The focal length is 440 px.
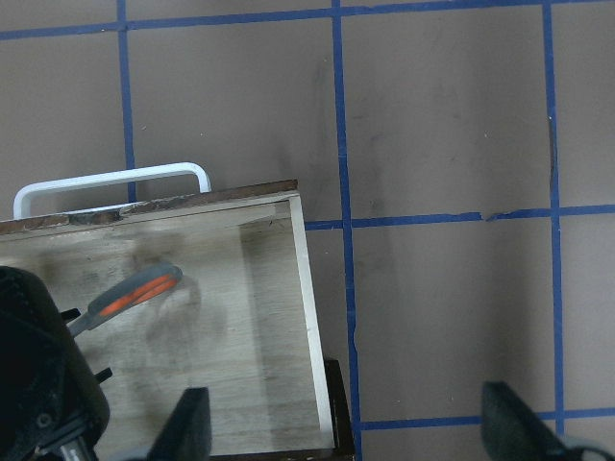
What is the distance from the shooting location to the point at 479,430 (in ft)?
1.712

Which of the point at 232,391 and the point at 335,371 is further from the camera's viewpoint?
the point at 335,371

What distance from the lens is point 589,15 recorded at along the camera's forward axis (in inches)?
19.83

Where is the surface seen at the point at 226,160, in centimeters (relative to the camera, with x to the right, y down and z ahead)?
(-10.0, -7.7, 51.3)

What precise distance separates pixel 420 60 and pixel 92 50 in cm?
37.5

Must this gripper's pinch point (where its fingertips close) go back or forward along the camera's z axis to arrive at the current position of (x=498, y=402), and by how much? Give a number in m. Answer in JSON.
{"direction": "back", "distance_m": 0.028}

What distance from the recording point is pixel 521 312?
516 mm

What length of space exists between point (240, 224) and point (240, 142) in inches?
5.96

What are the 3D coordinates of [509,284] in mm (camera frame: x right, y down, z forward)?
(228, 66, 515)

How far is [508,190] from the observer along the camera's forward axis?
0.512 m

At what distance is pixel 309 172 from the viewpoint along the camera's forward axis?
513mm

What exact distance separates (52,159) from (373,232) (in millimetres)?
382

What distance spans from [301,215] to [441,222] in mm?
217

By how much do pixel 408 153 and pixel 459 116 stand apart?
0.071 meters

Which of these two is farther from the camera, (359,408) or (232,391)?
(359,408)

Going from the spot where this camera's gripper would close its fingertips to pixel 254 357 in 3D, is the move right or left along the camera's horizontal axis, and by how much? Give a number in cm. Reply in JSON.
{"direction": "left", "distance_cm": 6.4}

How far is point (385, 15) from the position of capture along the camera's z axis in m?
0.505

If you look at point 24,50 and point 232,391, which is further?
point 24,50

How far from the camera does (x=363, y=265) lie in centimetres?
51.6

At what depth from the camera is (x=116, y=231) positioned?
0.376 meters

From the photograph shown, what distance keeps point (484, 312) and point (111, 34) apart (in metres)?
0.537

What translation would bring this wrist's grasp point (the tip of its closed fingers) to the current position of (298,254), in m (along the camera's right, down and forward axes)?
(-0.023, -0.038, 0.203)

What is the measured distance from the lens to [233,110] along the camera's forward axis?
1.674 ft

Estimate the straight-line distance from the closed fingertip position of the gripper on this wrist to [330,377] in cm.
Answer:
32.8

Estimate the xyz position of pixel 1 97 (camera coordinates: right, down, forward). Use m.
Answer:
(-0.360, -0.151, 0.510)
